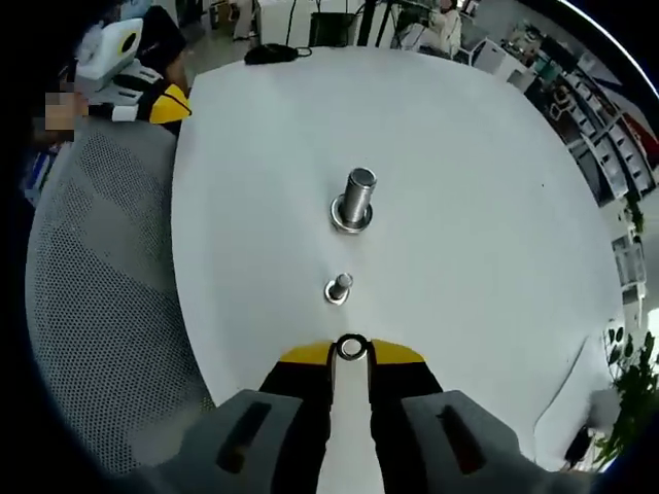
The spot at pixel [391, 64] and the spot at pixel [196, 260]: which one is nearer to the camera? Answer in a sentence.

The spot at pixel [196, 260] is closer.

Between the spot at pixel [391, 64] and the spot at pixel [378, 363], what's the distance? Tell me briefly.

Looks like 54.1 cm.

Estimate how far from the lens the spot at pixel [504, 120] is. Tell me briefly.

34.8 cm, roughly.

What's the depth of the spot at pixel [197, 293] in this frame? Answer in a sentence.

The depth is 16.5 cm.

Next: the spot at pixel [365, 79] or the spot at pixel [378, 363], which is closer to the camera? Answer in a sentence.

The spot at pixel [378, 363] is closest.

